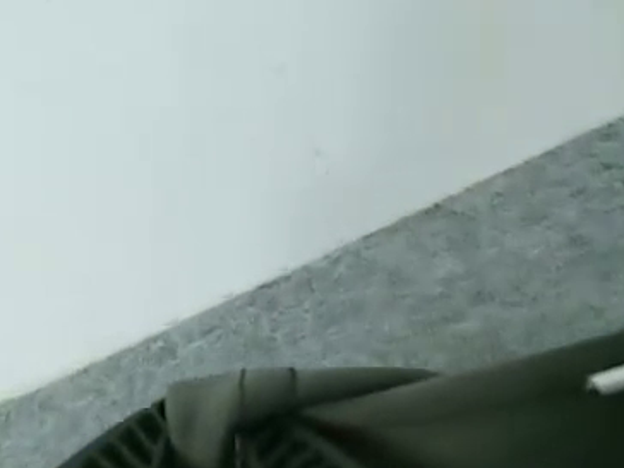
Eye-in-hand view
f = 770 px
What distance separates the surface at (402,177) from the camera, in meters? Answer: 0.291 m.
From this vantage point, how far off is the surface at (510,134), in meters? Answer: 0.293 m.
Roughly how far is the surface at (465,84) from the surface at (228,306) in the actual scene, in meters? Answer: 0.117 m.
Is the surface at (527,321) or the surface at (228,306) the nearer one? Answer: The surface at (527,321).
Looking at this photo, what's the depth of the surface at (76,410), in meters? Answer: 0.279 m.
